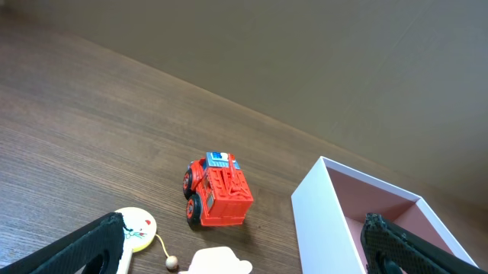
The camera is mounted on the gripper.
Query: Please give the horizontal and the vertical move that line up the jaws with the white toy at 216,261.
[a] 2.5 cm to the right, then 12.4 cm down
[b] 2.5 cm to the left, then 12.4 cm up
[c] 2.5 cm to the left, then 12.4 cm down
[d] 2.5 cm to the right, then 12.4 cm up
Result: [c] 2.5 cm to the left, then 12.4 cm down
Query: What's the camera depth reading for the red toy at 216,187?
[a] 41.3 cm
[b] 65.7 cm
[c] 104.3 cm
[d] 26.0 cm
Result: [d] 26.0 cm
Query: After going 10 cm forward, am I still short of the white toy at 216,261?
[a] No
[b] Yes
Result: [a] No
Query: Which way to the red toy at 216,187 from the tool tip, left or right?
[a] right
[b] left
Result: [b] left
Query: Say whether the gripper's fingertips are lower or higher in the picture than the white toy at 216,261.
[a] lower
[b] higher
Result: [b] higher
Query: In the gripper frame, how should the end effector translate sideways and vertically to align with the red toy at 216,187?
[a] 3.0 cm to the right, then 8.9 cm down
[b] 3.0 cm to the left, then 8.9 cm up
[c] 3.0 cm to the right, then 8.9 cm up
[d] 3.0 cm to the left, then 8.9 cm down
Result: [d] 3.0 cm to the left, then 8.9 cm down
